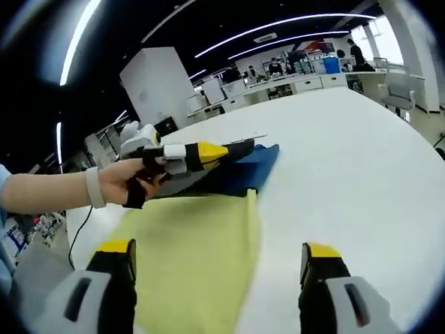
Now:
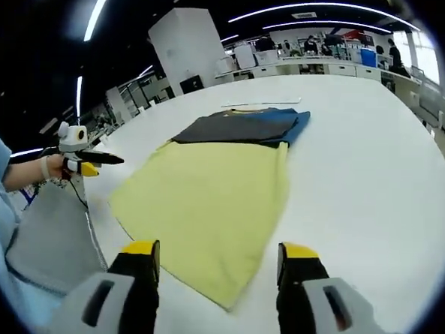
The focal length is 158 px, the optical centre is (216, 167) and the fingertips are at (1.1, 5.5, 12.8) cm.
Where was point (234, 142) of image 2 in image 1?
[203, 195]
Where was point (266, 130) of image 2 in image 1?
[234, 177]
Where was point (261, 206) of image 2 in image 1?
[232, 266]
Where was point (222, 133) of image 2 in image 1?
[192, 184]
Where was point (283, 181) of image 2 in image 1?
[253, 231]
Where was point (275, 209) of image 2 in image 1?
[247, 268]
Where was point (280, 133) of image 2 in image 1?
[247, 177]
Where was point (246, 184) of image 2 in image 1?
[216, 243]
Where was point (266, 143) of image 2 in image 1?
[234, 193]
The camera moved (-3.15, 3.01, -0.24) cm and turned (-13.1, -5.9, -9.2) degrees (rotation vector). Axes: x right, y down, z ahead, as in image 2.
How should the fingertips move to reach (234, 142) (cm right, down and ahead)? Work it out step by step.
In image 1: (203, 195)
Lens distortion: small
Corrected for the turn = (203, 195) rotated by (13.1, 5.9, 9.2) degrees = (218, 158)
Parallax in x = 218 - 234 = -16 px
Pixels from centre = 218 - 216 = 2 px
Depth = (focal length * move right - pixels from centre * move ahead) / parallax = (158 * (-3.15) - 2 * (-0.24)) / (-16) = (-497.7 - (-0.48)) / (-16) = -497.22 / (-16) = 31.1 cm
Right of the camera: about 3.7 cm
Down from the camera: about -5.1 cm
Offset = (right, down, depth) - fingertips = (3.7, -5.1, 31.1) - (1.1, 5.5, 12.8) = (2.6, -10.6, 18.3) cm
Between the fingers? no
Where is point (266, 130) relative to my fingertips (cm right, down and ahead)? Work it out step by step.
In image 1: (234, 177)
Lens distortion: too large to triangulate
Estimated depth: about 29.0 cm
Right of the camera: about 9.8 cm
Down from the camera: about -7.2 cm
Offset = (right, down, depth) - fingertips = (9.8, -7.2, 29.0) - (1.1, 5.5, 12.8) = (8.7, -12.7, 16.2) cm
Between the fingers? no
